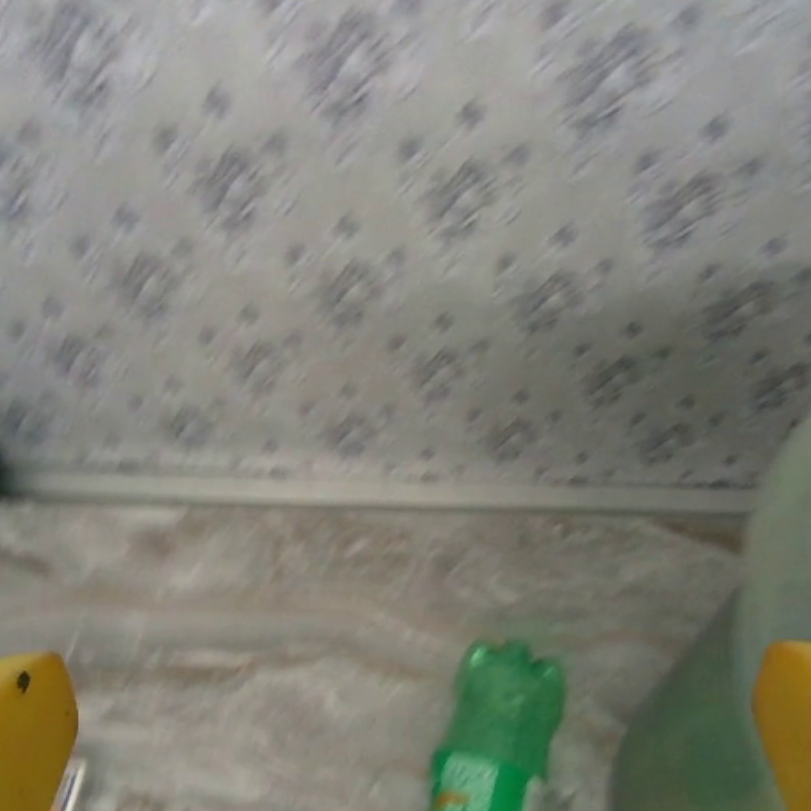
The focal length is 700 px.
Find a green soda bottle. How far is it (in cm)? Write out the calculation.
Location: (489, 760)
Endpoints: (445, 736), (547, 760)
Size in the image = √((547 - 445)² + (760 - 736)²) = 105 px
True size ≈ 5.3 cm
Distance from the camera = focal length · true size / size in the image = 700 · 5.3 / 105 = 35.3 cm
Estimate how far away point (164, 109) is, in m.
0.316
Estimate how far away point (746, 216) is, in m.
0.361
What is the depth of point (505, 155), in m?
0.335
